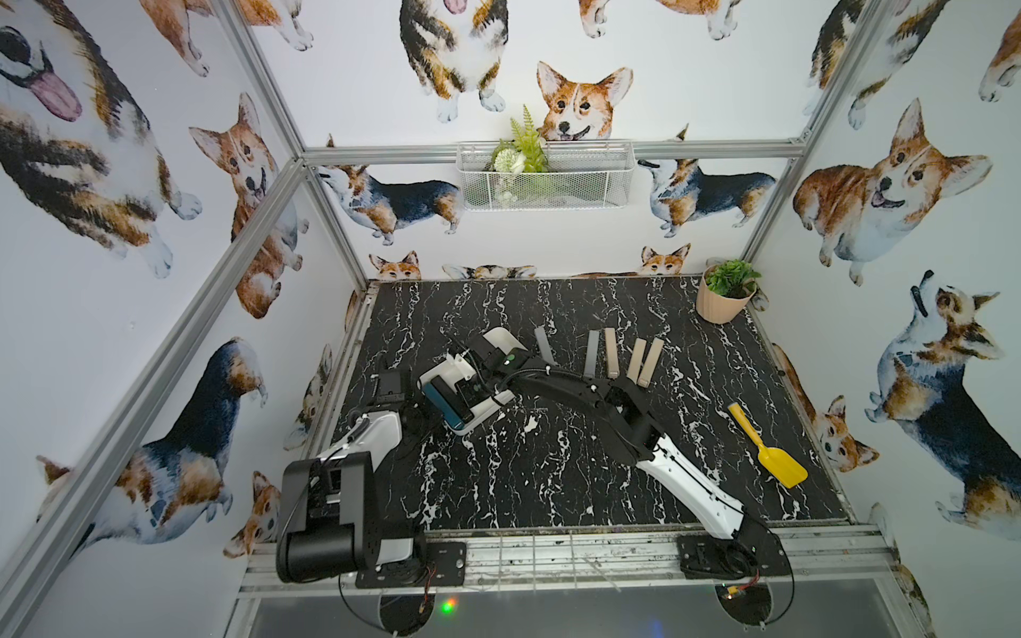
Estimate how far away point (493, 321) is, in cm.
114.3
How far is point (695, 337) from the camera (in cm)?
110.1
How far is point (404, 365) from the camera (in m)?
1.044
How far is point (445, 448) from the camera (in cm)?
90.1
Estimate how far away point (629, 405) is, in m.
0.648
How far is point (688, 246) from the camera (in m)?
1.208
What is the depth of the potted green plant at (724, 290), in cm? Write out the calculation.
Opposite edges: (706, 320), (743, 260)
Physical span: about 18.5 cm
Span in pixels = sqrt((743 - 706)^2 + (320 - 260)^2) = 70 px
Focal length: about 400 px
Distance = focal length * physical span / span in pixels = 400 * 18.5 / 70 = 105.7 cm
